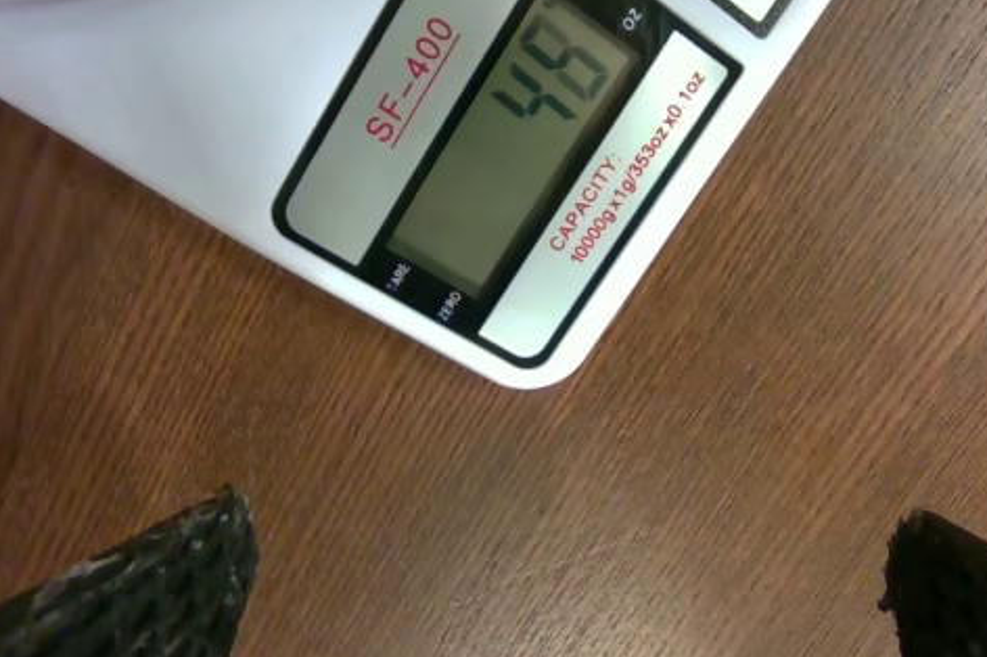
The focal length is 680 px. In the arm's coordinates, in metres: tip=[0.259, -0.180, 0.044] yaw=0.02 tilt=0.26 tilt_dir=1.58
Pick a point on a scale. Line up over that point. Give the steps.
Scale: at (438, 103)
Where the gripper would land: (581, 406)
Error right in the picture ~ -0.024 m
Error up in the picture ~ 0.061 m
Picture right, in the arm's axes = (cos(yaw), sin(yaw)) = (cos(0.02), sin(0.02)) = (1.000, 0.020)
Picture up, in the arm's axes = (-sin(yaw), cos(yaw)) = (-0.020, 1.000)
Move = error right * picture right + error up * picture up = -0.024 * (1.000, 0.020) + 0.061 * (-0.020, 1.000) = (-0.025, 0.061) m
Target = tip + move = (0.259, -0.180) + (-0.025, 0.061) = (0.234, -0.119) m
Length of the move = sqrt((-0.025)**2 + 0.061**2) = 0.066 m
Lined up before moving (within 0.02 m)? 0.066 >= 0.02, so no
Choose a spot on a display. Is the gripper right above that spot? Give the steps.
Display: at (548, 91)
Where the gripper would land: (581, 406)
Error right in the picture ~ -0.006 m
Error up in the picture ~ 0.064 m
Picture right, in the arm's axes = (cos(yaw), sin(yaw)) = (cos(0.02), sin(0.02)) = (1.000, 0.020)
Picture up, in the arm's axes = (-sin(yaw), cos(yaw)) = (-0.020, 1.000)
Move = error right * picture right + error up * picture up = -0.006 * (1.000, 0.020) + 0.064 * (-0.020, 1.000) = (-0.007, 0.064) m
Target = tip + move = (0.259, -0.180) + (-0.007, 0.064) = (0.252, -0.116) m
Length of the move = sqrt((-0.007)**2 + 0.064**2) = 0.064 m
Lined up (within 0.02 m)? 0.064 >= 0.02, so no
